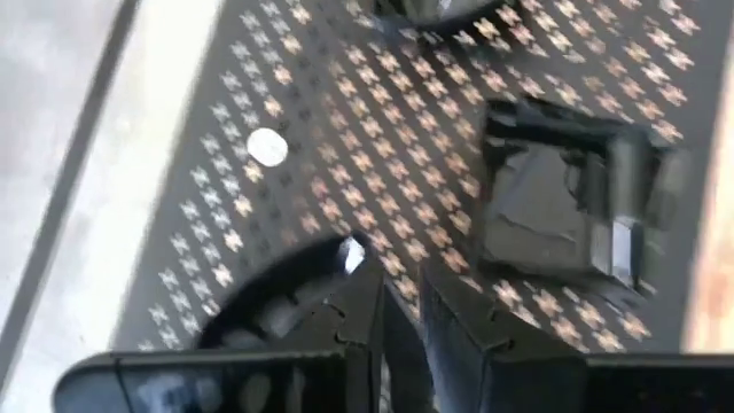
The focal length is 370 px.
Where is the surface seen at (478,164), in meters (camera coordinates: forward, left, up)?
(0.158, -0.046, 0.019)

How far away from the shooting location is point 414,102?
0.17 metres

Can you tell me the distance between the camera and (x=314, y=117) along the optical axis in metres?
0.17

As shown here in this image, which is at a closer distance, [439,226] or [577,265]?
[577,265]

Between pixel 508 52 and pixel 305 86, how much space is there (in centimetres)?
9.2

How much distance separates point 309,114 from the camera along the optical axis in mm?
170

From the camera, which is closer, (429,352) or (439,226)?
(429,352)

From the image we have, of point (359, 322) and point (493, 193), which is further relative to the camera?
point (493, 193)

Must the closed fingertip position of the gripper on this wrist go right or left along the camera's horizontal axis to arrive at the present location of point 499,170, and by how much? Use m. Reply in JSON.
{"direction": "right", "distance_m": 0.042}

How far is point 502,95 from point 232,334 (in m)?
0.15

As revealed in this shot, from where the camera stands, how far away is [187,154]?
0.17 metres

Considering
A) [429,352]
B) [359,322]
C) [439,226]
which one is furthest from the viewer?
[439,226]

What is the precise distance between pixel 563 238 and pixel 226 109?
0.16 m

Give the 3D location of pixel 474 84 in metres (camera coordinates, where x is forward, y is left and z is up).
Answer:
(0.163, -0.046, 0.055)

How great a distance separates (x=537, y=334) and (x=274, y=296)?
11.5 cm

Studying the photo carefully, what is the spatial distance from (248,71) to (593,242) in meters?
0.17

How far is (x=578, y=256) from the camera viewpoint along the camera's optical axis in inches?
5.34

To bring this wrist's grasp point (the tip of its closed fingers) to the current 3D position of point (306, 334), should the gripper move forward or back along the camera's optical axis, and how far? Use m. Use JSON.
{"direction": "back", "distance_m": 0.047}

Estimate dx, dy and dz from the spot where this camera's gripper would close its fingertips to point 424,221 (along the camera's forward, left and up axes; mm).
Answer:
(48, -13, 14)

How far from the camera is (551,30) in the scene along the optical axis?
162 millimetres

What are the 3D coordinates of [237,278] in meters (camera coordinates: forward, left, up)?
(0.163, 0.058, -0.030)

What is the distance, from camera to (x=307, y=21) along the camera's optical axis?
0.18 metres

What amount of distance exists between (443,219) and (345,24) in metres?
0.10

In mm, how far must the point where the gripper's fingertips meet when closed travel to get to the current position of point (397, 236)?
49

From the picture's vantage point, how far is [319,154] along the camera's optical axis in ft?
0.55

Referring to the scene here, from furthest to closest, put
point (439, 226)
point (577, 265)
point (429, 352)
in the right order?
point (439, 226), point (577, 265), point (429, 352)

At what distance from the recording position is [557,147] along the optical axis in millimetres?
145
